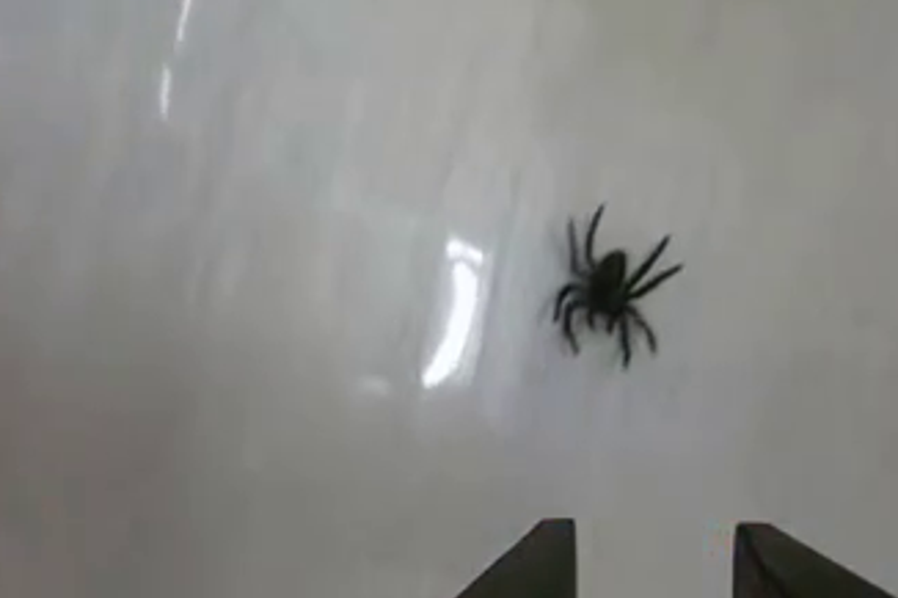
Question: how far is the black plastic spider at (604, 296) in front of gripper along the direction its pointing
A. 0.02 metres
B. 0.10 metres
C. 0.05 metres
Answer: B

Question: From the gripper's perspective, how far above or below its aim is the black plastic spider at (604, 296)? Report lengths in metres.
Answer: Up 0.01 metres

